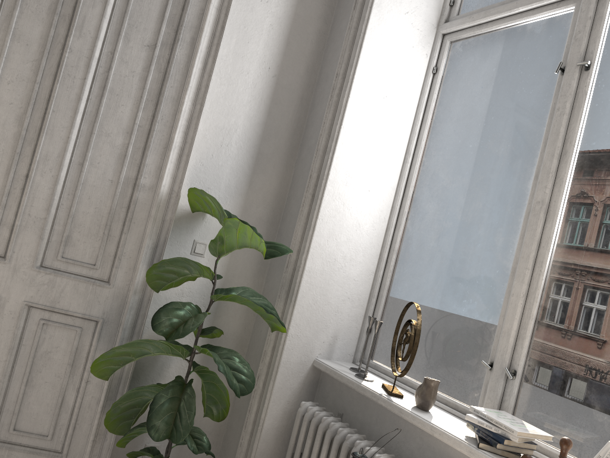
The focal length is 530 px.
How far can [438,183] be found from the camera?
2.76m

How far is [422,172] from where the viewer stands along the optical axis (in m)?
2.88

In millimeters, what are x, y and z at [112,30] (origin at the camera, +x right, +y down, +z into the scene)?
(-949, -1001, 2609)

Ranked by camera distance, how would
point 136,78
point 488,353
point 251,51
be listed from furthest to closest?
point 251,51
point 136,78
point 488,353

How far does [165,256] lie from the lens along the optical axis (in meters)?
2.67

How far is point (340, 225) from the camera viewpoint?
2.77 meters

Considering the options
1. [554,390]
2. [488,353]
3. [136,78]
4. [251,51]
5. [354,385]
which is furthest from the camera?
[251,51]

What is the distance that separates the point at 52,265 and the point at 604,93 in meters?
2.57

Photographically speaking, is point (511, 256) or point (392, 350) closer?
point (511, 256)

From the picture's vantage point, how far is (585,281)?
200 centimetres

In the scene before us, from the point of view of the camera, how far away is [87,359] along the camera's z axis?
8.50 feet

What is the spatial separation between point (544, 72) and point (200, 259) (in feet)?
6.17

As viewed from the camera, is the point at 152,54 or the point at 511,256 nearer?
the point at 511,256

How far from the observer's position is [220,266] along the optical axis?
9.30 ft

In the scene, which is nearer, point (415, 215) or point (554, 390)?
point (554, 390)

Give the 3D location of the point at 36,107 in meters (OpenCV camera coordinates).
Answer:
(-1.30, -0.61, 2.55)

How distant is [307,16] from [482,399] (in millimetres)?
2172

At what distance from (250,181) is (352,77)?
30.1 inches

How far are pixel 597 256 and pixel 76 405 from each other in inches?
94.9

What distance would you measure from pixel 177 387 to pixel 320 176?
124 cm

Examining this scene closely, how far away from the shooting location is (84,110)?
259 cm

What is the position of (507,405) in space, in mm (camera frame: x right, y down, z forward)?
(815, 689, 2122)

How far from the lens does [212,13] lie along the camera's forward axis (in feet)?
8.74
